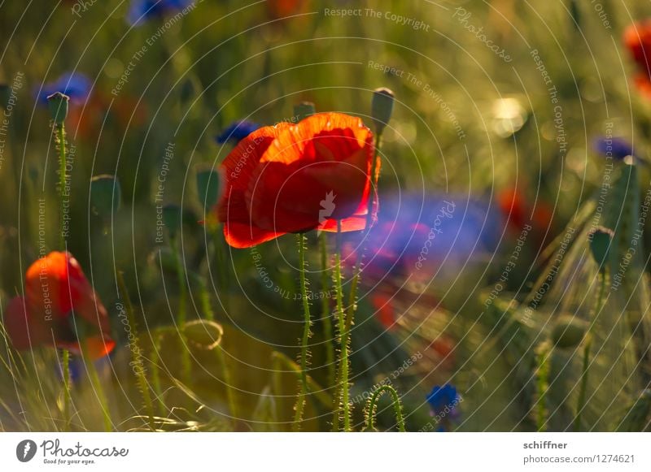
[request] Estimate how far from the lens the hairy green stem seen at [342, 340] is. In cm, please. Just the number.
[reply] 55.7
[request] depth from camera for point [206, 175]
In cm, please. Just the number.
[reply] 57.6
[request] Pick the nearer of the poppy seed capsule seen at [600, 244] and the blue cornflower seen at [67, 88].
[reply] poppy seed capsule
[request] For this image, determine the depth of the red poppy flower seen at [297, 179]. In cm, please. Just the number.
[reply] 54.1
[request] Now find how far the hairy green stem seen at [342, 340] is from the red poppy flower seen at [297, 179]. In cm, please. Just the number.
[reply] 7.0
